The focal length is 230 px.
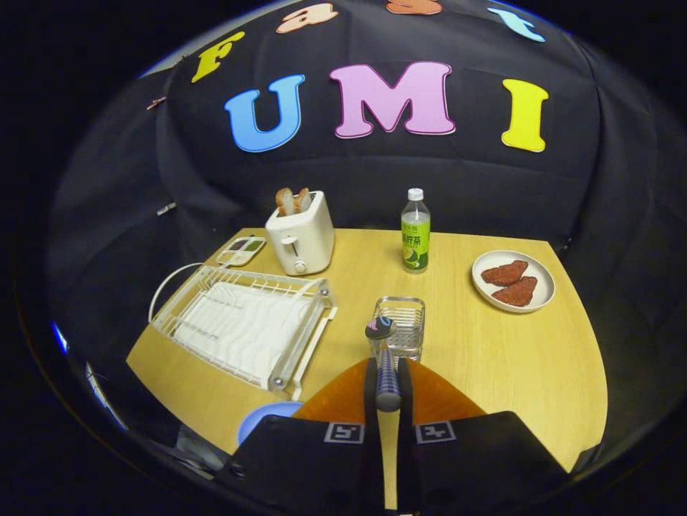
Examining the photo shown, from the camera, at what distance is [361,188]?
715 mm

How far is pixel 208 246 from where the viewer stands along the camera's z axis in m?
1.021

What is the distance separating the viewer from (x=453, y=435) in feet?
0.160

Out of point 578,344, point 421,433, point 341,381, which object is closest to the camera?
point 421,433

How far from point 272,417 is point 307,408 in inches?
0.77

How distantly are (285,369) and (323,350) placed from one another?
92 mm

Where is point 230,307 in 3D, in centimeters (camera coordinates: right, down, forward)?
(-28.2, 13.0, 51.8)

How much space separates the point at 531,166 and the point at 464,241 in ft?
1.226

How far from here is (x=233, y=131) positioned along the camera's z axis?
67.1 centimetres

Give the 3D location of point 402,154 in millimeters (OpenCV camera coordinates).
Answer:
(157, -349, 608)

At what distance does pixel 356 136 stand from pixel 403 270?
465 mm

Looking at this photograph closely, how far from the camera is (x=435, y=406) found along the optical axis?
74 mm

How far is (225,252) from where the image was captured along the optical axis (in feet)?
2.439

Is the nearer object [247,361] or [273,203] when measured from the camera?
[247,361]

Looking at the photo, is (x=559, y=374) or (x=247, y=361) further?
(x=247, y=361)

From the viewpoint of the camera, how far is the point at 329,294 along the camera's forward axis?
0.451 meters

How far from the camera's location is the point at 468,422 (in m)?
0.054
